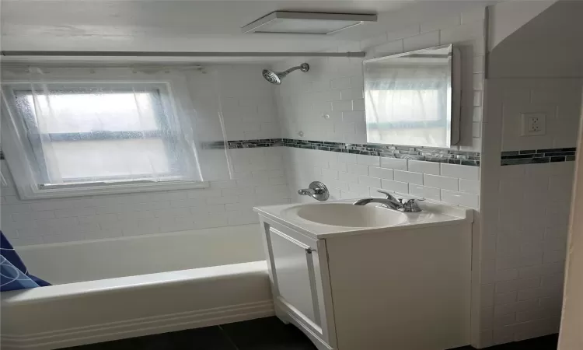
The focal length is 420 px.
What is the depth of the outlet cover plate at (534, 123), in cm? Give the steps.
Endpoints: (521, 124), (545, 124)
True size ≈ 10.5 cm
Apparent size = 545 - 521 = 24 px
Depth = focal length × true size / apparent size = 420 × 10.5 / 24 = 183.8 cm
